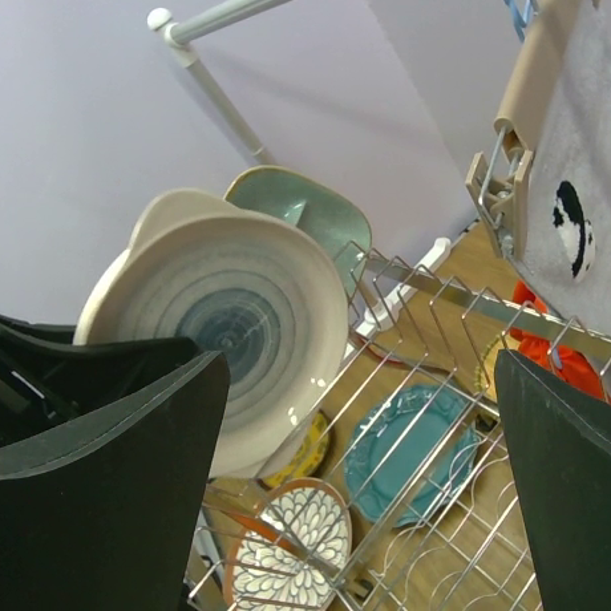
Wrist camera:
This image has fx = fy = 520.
> To slide the grey cloth at (602, 259) to the horizontal centre of the photo, which way should it move, left or right?
left
> Which way should the wrist camera pan, right or left, to bring the orange-red cloth at (578, 372) to the middle of the image?
right
